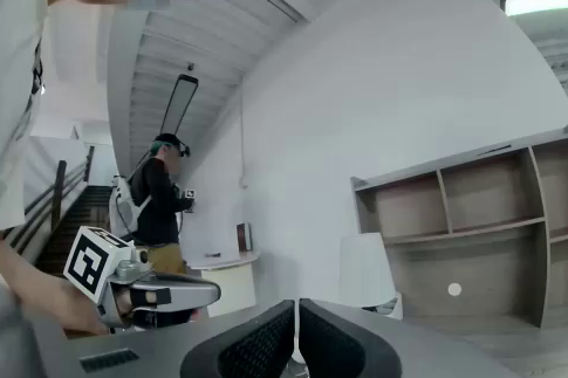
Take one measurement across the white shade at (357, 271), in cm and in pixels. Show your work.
Real size ≈ 13.0 cm
Opposite edges: (340, 274), (389, 267)
Size in pixels = sqrt((389 - 340)^2 + (274 - 267)^2) = 49 px
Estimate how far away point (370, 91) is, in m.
0.776
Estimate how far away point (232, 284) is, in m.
0.918
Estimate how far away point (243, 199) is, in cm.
154.3
